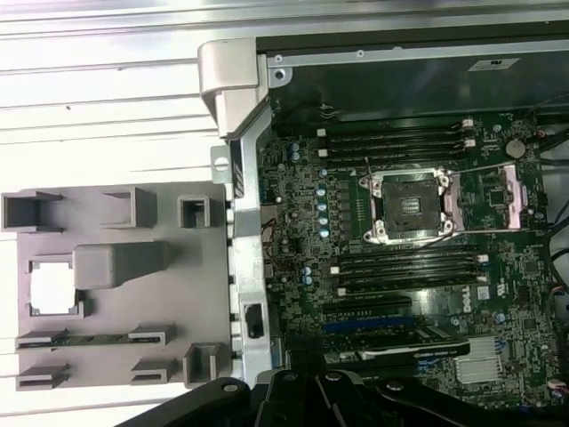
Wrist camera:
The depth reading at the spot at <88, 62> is 383 millimetres.
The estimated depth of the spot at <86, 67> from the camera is 382 millimetres.
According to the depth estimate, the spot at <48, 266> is 353 millimetres from the camera.
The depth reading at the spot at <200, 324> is 368 millimetres.
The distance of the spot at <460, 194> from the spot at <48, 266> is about 429 millimetres.
